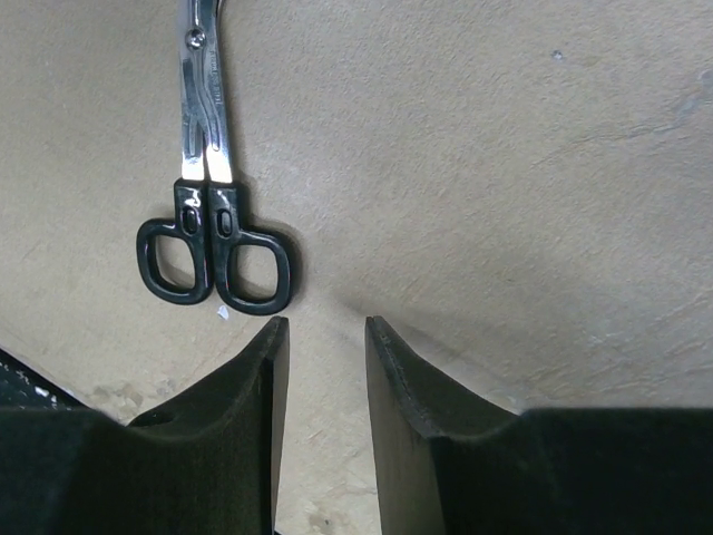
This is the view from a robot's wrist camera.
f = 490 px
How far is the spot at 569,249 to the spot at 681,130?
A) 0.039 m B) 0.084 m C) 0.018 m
A
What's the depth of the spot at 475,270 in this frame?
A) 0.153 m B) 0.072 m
A
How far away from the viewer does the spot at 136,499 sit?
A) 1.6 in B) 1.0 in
A
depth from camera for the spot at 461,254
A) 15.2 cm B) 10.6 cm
A
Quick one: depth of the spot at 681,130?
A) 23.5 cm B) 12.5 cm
B
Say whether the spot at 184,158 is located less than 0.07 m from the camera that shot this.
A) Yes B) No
B
